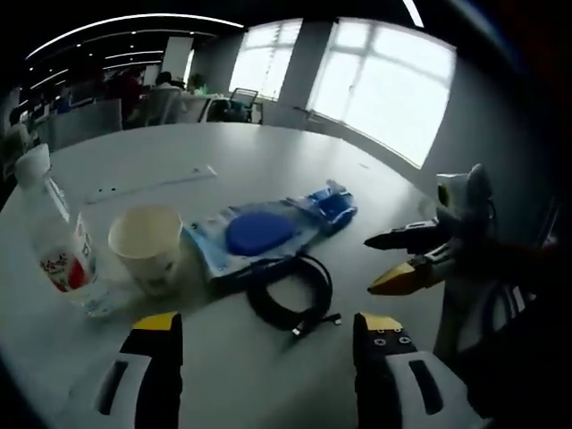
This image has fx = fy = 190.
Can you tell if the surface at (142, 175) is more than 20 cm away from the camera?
Yes
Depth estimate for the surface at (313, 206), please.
The image puts the surface at (313, 206) at a depth of 35.0 cm.
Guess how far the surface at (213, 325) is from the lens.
From the lens, the surface at (213, 325) is about 17.9 cm away.
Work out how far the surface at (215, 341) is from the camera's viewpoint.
The range from the camera to the surface at (215, 341) is 16.6 cm.
